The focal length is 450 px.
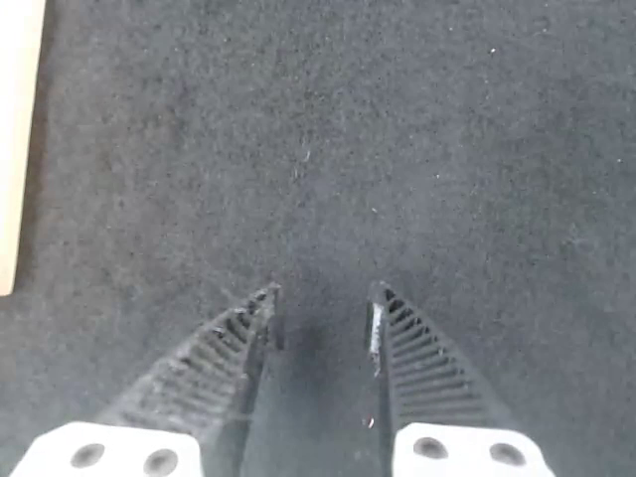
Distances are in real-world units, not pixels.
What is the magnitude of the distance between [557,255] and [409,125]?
0.222 ft

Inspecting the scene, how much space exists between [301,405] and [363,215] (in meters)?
0.066

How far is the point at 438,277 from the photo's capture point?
153 millimetres

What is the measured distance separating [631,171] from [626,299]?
0.147 ft

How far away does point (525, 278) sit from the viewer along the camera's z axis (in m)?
0.155

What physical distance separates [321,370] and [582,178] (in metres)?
0.111

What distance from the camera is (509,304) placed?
0.506ft

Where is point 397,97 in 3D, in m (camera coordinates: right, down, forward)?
(0.029, -0.045, 0.155)

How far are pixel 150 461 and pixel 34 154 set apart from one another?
117 millimetres

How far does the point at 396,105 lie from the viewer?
155 millimetres

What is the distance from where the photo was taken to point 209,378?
0.090 metres

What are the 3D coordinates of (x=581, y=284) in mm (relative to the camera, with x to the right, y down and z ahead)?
(93, 19, 156)

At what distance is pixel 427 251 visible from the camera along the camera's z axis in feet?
0.503

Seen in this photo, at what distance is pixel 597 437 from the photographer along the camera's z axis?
0.152 meters

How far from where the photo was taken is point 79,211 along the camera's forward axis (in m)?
0.149

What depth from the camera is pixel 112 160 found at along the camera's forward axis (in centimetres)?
15.0

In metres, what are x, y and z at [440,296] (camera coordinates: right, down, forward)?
(0.044, 0.023, 0.153)

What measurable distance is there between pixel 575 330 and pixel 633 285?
2.6 cm
